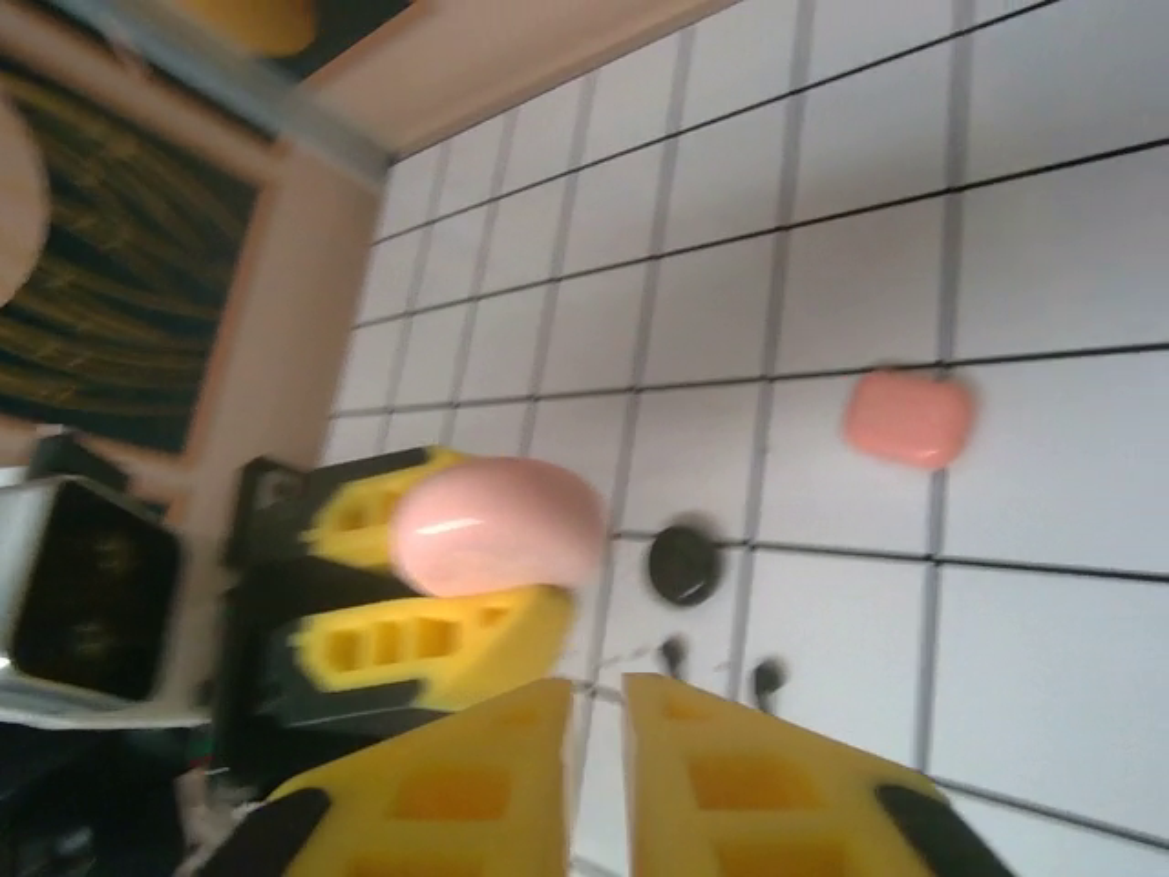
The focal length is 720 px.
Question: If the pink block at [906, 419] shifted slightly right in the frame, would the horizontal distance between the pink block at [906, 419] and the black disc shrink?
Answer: no

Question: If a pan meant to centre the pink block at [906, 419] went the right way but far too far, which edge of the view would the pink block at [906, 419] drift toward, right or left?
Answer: left

